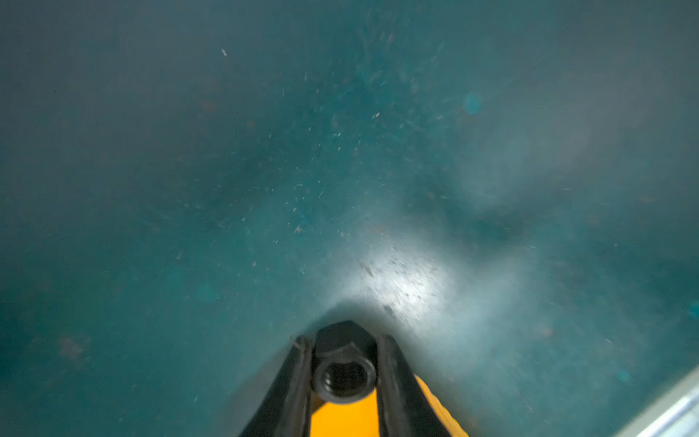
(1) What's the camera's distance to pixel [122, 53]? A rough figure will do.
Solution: approx. 15 cm
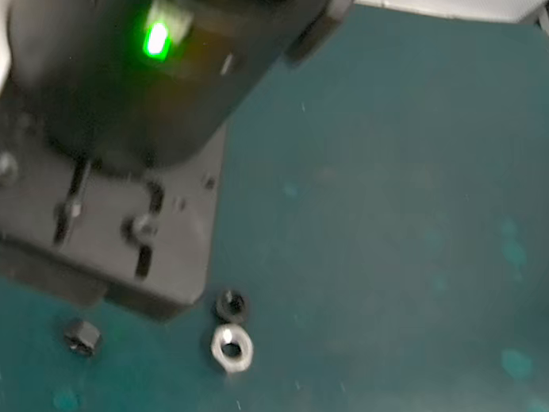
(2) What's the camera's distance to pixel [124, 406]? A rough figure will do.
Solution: approx. 30 cm
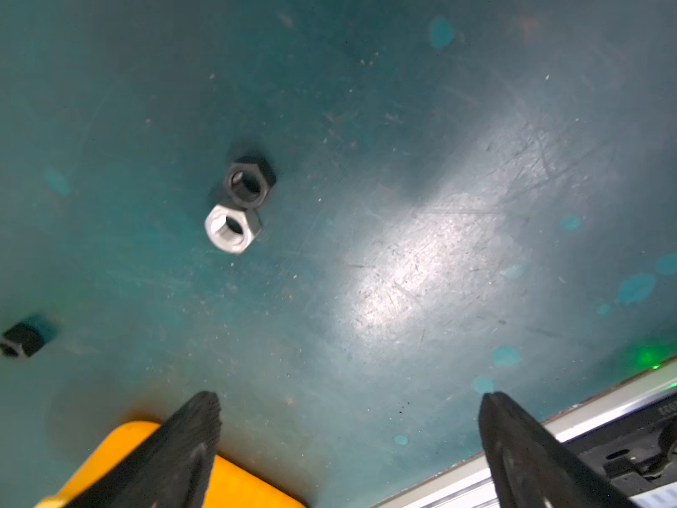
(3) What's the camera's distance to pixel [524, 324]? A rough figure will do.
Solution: approx. 17 cm
